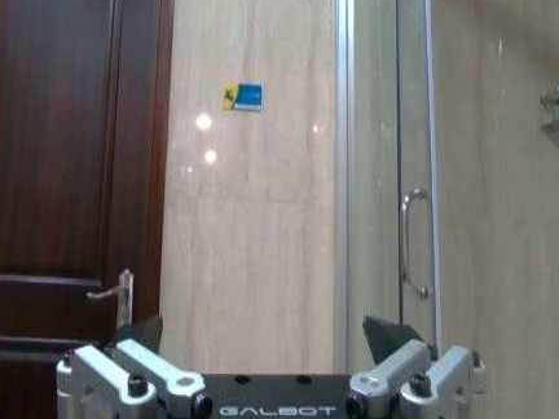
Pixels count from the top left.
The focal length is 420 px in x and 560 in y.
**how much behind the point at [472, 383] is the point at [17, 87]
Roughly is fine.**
1.1 meters

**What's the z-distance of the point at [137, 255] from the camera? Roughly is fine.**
1.2 meters

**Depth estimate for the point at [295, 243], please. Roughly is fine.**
1.2 meters

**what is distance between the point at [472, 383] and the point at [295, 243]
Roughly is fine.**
1.1 meters

